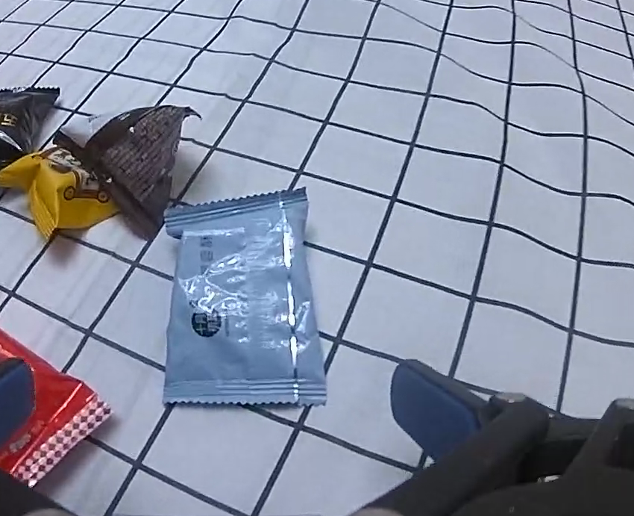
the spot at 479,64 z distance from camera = 0.31 m
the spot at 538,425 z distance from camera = 0.08 m
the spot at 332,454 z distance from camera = 0.19 m
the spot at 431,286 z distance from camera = 0.23 m
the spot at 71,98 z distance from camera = 0.30 m
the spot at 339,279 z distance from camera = 0.23 m
